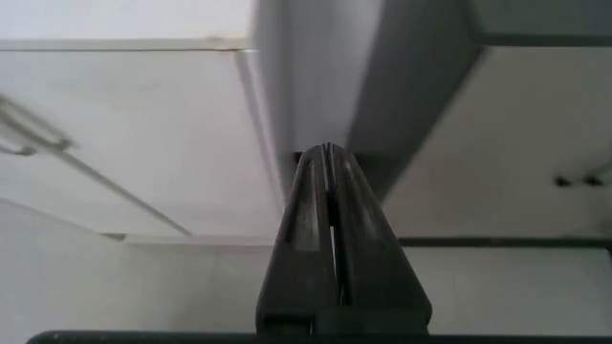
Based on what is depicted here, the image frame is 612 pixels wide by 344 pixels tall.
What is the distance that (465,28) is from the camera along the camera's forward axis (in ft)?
0.97

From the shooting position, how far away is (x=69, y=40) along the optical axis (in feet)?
1.03

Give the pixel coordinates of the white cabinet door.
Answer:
(143, 134)

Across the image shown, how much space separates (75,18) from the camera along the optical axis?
32.6 cm
